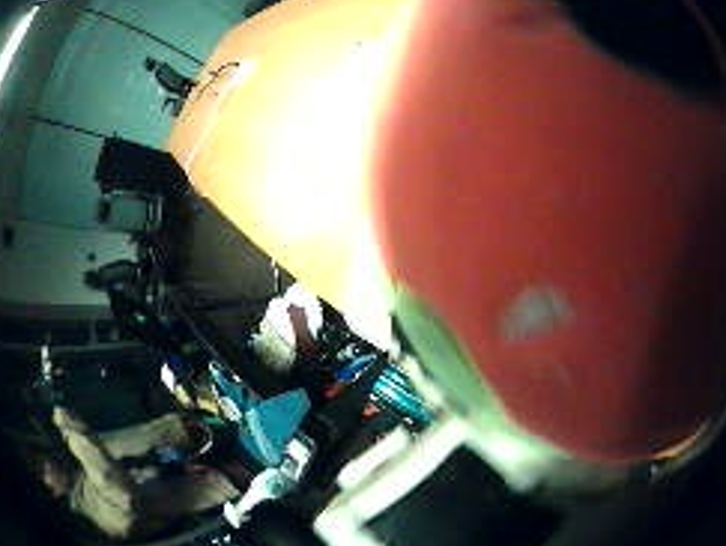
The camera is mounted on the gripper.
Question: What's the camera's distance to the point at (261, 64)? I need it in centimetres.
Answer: 73.3 cm

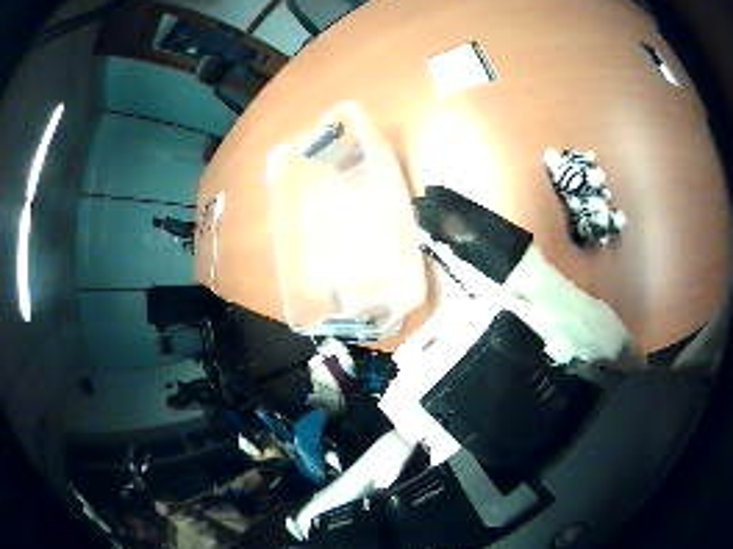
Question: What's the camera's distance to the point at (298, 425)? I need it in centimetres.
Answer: 59.6 cm

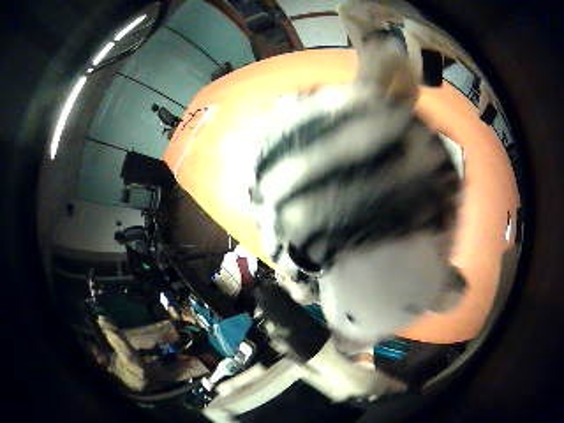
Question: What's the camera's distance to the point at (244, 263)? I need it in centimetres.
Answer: 107.7 cm

